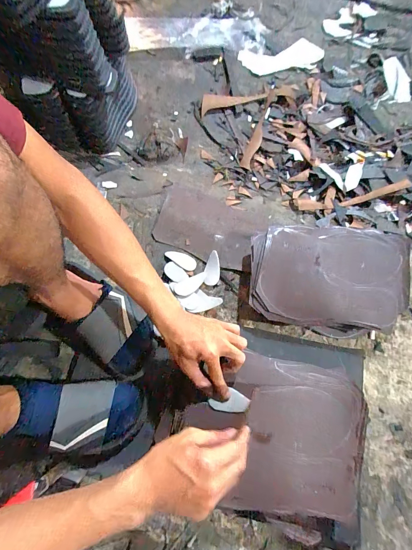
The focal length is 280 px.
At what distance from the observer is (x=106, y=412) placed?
1.490 ft

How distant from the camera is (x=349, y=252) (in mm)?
521

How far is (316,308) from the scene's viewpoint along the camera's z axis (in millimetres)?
504

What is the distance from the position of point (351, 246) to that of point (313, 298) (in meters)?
0.125

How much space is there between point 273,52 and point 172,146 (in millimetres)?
444

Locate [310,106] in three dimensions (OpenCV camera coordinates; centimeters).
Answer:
(28.4, -45.6, 74.7)

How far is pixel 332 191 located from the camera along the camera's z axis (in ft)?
2.161

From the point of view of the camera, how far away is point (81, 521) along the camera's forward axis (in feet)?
0.963

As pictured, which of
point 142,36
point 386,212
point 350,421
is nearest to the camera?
point 350,421

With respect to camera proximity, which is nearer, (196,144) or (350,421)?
(350,421)

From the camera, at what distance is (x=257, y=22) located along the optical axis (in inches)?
33.54

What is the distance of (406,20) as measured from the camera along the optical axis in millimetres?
819

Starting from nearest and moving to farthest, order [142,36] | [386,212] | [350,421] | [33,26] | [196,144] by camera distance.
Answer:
[350,421], [33,26], [386,212], [196,144], [142,36]

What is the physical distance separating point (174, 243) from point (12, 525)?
0.459 meters

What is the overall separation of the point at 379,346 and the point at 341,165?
43.7cm

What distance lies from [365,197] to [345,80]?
0.367m

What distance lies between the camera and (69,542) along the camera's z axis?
28.8cm

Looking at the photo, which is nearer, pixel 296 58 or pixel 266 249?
pixel 266 249

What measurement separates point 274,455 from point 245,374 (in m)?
0.122

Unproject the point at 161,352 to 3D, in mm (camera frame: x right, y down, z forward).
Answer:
(-78, 136, 509)

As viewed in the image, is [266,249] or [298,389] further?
[266,249]

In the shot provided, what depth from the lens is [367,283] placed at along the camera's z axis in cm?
50.3

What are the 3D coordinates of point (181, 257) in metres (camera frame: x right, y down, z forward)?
(-0.048, -0.037, 0.582)
